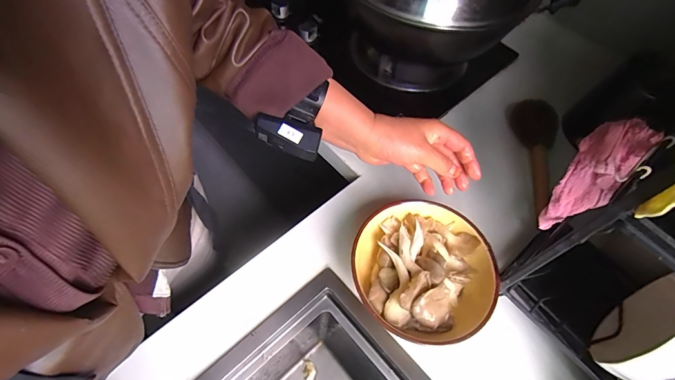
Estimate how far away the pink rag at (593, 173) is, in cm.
38.3
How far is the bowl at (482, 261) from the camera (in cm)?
48.3
